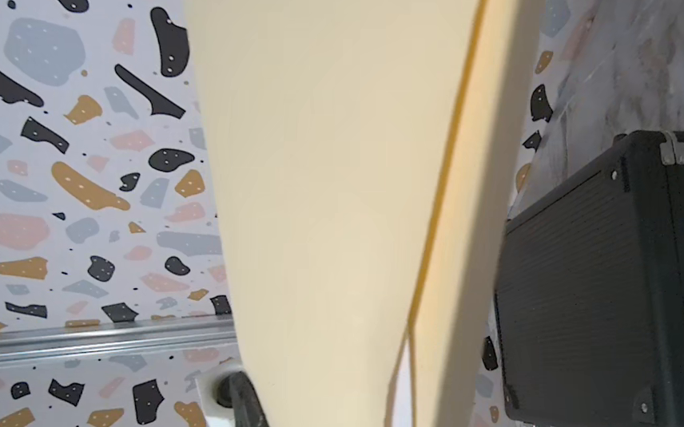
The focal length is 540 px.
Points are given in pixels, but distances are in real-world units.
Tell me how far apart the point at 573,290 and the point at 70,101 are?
467 mm

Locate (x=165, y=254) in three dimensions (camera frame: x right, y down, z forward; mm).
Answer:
(-203, 53, 729)

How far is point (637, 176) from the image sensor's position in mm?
342

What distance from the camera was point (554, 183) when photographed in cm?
57.6

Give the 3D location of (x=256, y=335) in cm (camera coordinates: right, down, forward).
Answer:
(-2.9, 4.2, 20.4)

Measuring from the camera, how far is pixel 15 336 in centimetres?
81.7

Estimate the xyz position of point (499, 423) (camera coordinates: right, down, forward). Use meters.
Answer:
(0.242, 0.302, 0.771)

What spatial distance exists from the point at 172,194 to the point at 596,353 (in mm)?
475

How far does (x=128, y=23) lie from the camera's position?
1.704 feet

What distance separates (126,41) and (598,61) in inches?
16.10

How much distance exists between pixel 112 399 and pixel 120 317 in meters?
0.104

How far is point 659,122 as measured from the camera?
1.315ft

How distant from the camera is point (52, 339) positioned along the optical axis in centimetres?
81.7

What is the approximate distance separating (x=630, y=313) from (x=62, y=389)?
0.743 m

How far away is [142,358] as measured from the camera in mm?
830

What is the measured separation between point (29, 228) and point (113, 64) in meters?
0.235

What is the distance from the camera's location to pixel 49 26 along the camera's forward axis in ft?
1.708

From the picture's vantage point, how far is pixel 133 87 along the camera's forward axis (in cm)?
56.2
